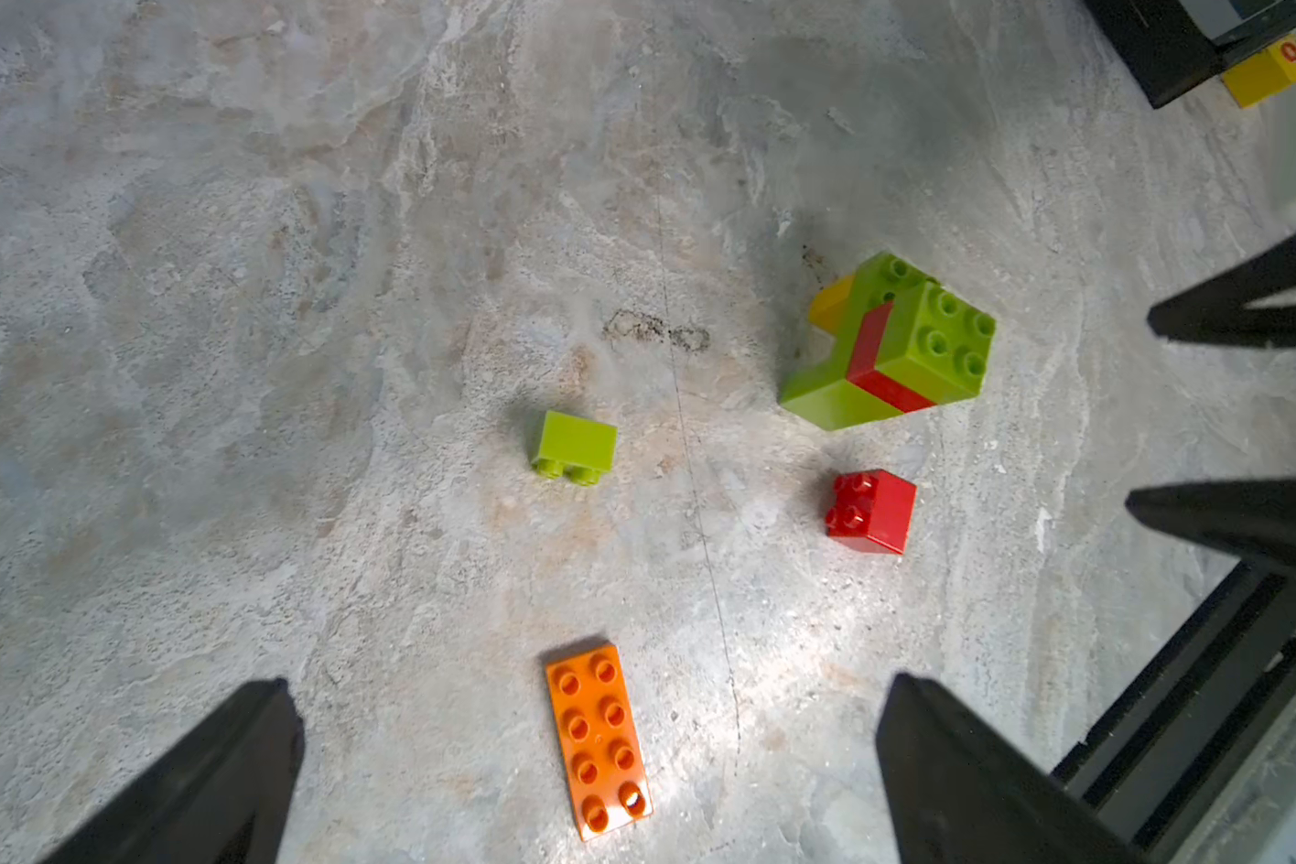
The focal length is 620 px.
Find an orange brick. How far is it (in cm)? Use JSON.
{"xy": [587, 685], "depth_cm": 26.1}
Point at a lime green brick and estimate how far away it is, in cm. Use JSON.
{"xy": [574, 449], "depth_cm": 26.0}
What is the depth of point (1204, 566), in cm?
34.7
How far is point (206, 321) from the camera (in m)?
0.271
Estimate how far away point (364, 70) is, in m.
0.312
